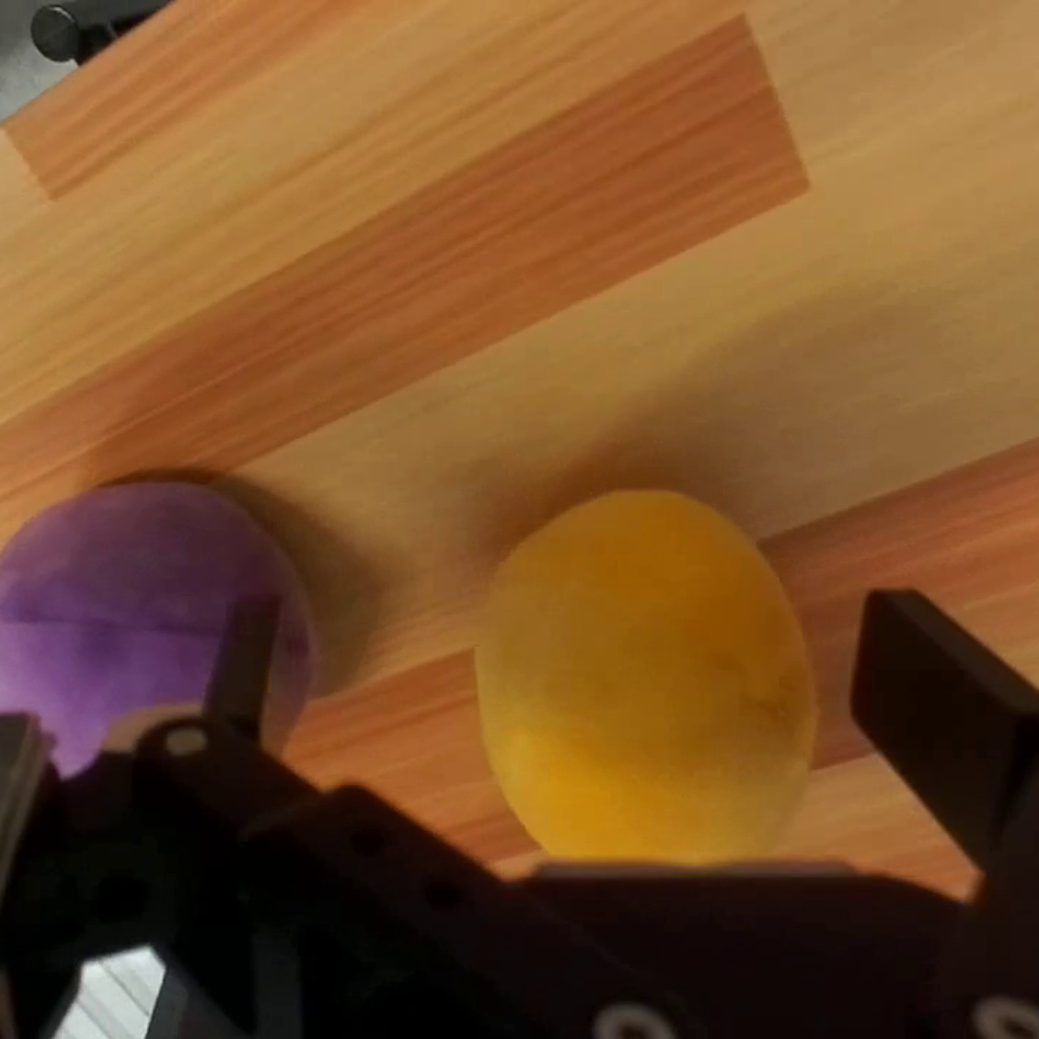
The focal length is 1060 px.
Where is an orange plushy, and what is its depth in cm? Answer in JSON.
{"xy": [639, 693], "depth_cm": 16.8}
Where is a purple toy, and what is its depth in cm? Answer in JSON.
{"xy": [106, 606], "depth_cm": 18.1}
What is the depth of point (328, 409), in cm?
20.7
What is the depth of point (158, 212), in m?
0.193
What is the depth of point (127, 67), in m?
0.182
